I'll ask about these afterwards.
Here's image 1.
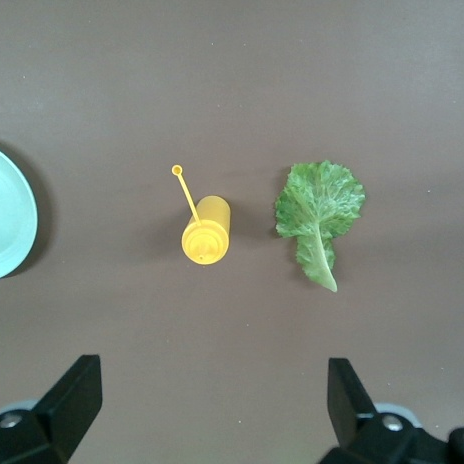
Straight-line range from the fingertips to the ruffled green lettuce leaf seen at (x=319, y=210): 15 inches.
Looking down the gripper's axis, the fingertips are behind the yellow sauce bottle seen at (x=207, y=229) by 9 inches.
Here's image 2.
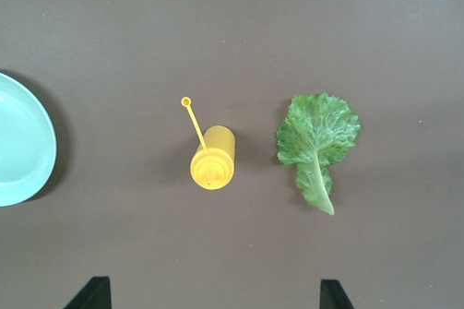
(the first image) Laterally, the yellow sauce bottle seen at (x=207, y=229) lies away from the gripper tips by 1 inch to the left.
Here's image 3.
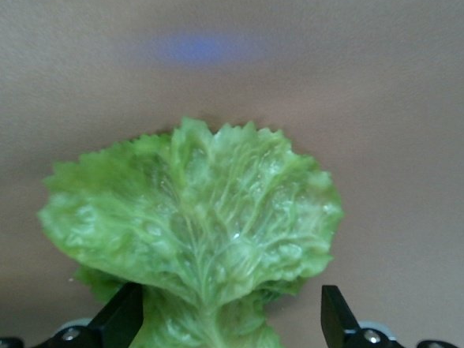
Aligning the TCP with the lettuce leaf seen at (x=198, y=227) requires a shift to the left.
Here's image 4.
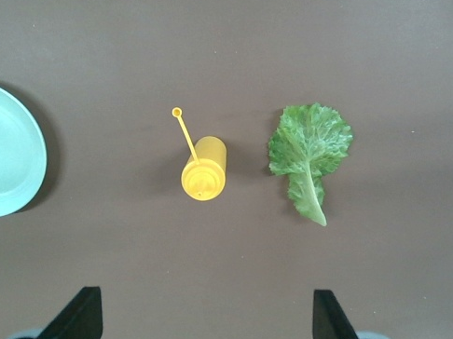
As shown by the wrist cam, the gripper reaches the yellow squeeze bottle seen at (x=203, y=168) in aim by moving up.
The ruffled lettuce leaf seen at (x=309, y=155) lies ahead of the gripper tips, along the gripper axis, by 14 inches.
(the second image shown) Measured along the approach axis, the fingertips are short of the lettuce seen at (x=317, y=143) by 14 inches.
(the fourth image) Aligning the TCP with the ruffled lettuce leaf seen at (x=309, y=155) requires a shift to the right.
